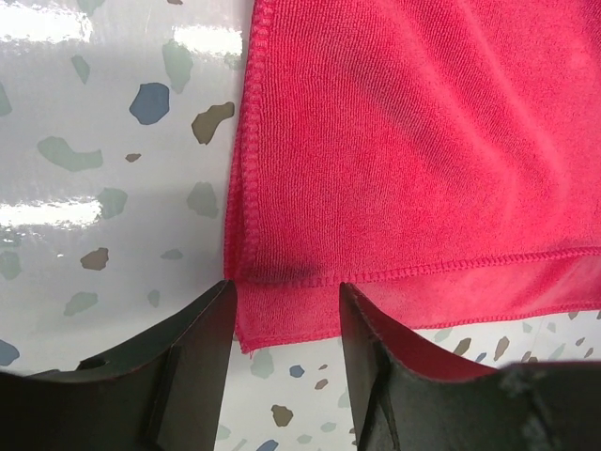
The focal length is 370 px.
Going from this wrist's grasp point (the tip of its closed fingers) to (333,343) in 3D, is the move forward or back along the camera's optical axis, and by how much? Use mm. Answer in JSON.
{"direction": "forward", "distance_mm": 53}

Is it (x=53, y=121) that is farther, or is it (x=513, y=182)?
(x=513, y=182)

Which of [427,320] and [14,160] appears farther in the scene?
[427,320]

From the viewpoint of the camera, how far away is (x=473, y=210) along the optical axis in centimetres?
19.3

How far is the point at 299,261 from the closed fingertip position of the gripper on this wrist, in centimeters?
2.3

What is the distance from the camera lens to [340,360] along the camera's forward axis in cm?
20.8

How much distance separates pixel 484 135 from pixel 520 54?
0.04m

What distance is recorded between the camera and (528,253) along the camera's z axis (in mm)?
222

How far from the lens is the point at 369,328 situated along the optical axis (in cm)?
9.4

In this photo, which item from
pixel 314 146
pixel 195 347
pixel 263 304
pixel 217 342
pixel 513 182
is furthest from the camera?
pixel 513 182

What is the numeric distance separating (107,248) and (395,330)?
0.11 metres

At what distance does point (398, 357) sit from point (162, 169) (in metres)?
0.11

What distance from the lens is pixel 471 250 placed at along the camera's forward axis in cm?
20.4

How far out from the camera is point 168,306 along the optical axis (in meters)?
0.16

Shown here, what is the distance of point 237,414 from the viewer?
19.6 centimetres

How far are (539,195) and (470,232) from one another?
0.05 m

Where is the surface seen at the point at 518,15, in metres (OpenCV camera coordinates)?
(0.095, -0.096, 0.162)

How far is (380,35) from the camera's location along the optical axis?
0.470 feet

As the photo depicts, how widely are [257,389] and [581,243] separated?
22.6cm

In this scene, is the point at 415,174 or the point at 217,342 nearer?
the point at 217,342

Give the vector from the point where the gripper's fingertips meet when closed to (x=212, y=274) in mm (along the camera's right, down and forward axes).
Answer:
(-33, -4, 14)

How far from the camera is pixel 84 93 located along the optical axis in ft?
0.40

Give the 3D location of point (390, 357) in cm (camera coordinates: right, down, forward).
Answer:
(1.7, 2.7, 7.5)

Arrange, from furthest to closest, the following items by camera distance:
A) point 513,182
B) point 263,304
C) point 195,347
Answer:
point 513,182 → point 263,304 → point 195,347

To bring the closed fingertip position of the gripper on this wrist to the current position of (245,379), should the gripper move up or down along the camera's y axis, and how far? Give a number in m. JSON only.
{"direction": "down", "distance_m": 0.054}

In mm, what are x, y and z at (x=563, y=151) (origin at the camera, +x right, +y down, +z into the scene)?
(145, -43, 203)

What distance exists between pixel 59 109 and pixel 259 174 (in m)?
0.07
